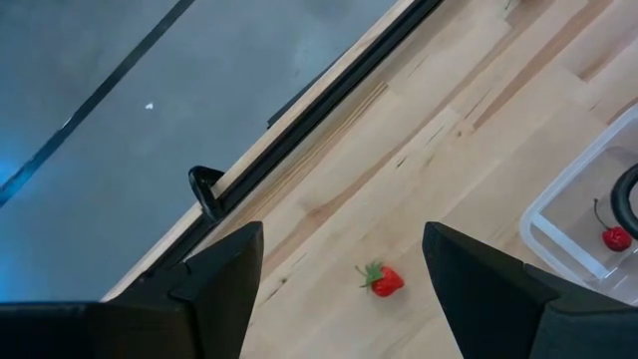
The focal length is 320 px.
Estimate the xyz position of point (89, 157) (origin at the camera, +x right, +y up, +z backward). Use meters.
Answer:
(-1.140, 0.125, -1.568)

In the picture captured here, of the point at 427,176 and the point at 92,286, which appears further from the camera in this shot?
the point at 92,286

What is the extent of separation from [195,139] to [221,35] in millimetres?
497

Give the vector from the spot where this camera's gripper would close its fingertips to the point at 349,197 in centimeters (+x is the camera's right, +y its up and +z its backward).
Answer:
(2.3, 0.1, -27.9)

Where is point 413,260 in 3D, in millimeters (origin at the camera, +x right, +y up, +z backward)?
(103, -88, -362)

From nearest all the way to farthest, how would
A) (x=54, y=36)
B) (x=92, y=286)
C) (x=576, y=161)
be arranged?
(x=576, y=161) < (x=92, y=286) < (x=54, y=36)

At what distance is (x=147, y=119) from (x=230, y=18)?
24.14 inches

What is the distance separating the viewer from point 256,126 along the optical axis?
1383 mm

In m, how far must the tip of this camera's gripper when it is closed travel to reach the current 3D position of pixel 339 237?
0.28

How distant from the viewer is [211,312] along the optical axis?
6.6 centimetres

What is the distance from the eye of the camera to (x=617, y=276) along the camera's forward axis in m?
0.31

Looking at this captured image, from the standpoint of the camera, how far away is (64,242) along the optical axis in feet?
5.05

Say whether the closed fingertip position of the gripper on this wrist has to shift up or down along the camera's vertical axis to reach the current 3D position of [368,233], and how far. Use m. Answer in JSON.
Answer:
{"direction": "down", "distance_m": 0.041}

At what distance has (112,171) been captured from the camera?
152.6 cm

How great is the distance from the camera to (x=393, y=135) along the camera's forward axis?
38.7 cm

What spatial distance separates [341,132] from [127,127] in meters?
1.50

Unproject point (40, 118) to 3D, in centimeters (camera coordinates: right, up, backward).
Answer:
(-148.0, 33.8, -167.9)

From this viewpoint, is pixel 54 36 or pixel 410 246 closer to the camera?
pixel 410 246

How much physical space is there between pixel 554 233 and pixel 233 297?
0.37 m

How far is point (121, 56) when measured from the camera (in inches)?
63.19

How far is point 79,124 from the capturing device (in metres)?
1.61

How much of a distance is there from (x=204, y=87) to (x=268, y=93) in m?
0.32

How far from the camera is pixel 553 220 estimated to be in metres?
0.33

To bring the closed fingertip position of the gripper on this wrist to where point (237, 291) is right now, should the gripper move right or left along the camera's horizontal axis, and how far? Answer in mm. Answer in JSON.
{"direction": "left", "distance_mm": 31}

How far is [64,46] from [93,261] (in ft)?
3.81

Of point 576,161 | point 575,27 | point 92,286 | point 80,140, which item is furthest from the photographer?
point 80,140
